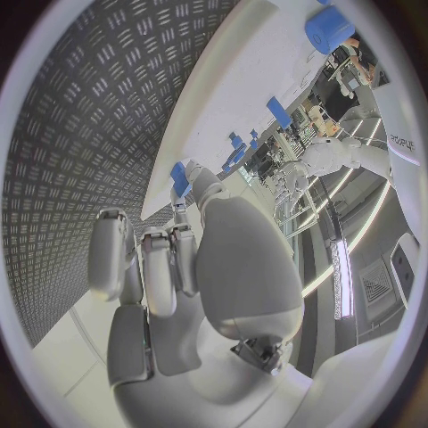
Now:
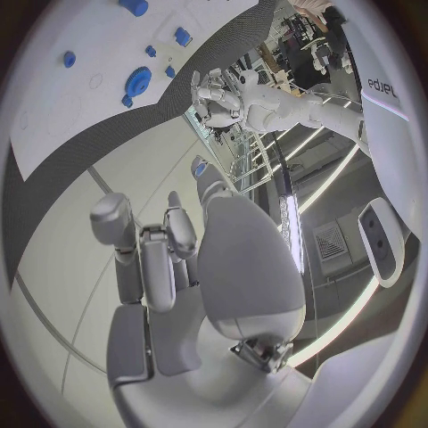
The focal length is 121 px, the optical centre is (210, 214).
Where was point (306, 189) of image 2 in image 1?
[351, 227]
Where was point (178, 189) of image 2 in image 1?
hidden
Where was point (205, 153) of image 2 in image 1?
[255, 199]
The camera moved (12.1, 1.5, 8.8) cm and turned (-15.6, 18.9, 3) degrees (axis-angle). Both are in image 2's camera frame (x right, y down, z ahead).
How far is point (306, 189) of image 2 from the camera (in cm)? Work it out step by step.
Same point in image 1: (351, 227)
Lens distortion: too large to triangulate
Estimated depth ≈ 261.0 cm
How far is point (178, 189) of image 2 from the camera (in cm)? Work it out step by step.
Same point in image 1: hidden, so can't triangulate
Estimated depth ≈ 142.6 cm
